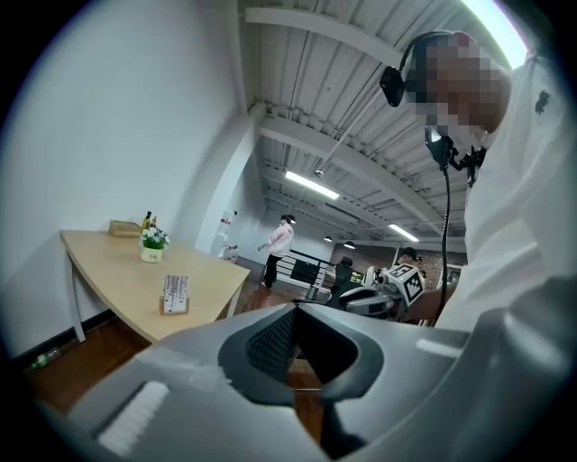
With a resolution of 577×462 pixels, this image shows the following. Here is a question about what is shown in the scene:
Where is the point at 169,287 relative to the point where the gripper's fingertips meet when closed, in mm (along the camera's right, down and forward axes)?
(-399, 122, 223)

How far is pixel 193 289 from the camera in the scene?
54.0 centimetres

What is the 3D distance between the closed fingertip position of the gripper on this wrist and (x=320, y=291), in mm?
3565

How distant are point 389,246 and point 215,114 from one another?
19.868 feet

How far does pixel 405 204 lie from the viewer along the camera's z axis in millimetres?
2173

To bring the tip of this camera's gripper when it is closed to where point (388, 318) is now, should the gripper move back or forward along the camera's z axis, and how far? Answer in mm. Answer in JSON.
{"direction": "forward", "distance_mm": 141}

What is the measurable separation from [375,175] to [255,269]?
398.5 centimetres

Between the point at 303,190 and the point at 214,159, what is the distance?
113.51 inches

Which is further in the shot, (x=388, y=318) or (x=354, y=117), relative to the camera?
(x=354, y=117)

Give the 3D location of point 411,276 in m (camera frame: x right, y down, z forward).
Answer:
(0.275, 0.100, 0.243)

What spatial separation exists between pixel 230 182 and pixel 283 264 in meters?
2.986

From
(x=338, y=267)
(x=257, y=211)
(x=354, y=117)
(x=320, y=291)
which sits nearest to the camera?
(x=354, y=117)

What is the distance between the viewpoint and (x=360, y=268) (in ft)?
15.395

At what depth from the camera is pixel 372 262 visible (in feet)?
15.171

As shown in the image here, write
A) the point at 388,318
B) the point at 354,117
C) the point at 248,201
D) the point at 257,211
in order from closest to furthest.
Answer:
the point at 388,318 < the point at 354,117 < the point at 248,201 < the point at 257,211

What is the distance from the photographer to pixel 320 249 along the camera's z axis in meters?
4.713

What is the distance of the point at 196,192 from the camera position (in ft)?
4.715

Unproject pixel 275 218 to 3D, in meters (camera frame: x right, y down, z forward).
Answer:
(-0.537, -0.481, 4.654)

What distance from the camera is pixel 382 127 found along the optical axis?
133.8 centimetres

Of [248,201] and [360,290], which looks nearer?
[360,290]

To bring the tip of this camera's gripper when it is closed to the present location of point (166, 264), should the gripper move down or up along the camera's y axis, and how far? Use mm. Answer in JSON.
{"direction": "down", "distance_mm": 130}

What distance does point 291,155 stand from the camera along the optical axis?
9.222 ft

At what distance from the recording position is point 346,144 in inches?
76.13

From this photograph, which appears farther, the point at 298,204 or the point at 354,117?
the point at 298,204

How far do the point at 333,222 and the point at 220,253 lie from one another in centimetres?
372.1

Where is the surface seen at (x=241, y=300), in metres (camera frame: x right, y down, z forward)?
(-0.824, 1.115, 2.048)

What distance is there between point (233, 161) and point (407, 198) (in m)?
3.016
